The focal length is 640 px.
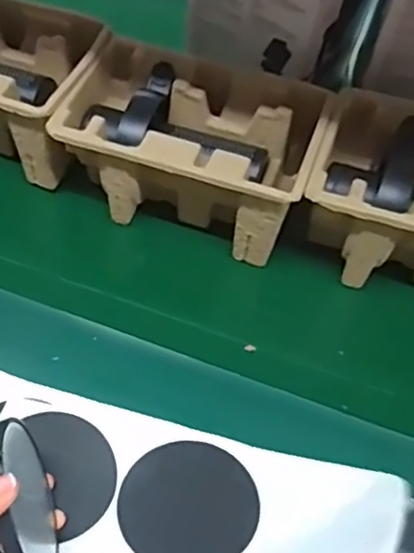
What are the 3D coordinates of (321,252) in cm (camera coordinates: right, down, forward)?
(10.6, -1.9, 64.4)

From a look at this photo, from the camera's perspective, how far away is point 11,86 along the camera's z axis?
1.939 ft

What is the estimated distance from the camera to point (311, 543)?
0.383 m

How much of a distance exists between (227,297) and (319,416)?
150mm

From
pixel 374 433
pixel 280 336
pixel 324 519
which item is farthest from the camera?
pixel 280 336

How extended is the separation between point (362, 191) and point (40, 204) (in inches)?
12.51

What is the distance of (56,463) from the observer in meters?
0.433

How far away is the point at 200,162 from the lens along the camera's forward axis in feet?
1.837

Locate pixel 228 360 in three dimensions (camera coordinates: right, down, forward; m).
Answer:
(0.017, 0.076, 0.568)

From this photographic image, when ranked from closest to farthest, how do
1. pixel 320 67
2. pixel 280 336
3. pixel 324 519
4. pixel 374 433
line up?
pixel 324 519
pixel 374 433
pixel 280 336
pixel 320 67

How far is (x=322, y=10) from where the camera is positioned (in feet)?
2.144

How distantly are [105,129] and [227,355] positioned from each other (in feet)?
0.747

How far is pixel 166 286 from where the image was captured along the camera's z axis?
2.076 feet

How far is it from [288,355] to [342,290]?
0.090 meters

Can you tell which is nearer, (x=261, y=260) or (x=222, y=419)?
(x=222, y=419)

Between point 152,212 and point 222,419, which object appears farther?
point 152,212

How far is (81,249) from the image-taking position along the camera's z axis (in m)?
0.651

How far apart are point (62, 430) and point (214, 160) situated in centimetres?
25.8

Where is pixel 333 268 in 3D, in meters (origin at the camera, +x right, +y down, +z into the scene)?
(0.116, -0.004, 0.636)

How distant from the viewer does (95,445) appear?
44.4cm

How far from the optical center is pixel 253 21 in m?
0.702

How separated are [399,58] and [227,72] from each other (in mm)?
184

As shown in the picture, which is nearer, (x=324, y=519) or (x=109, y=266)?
(x=324, y=519)
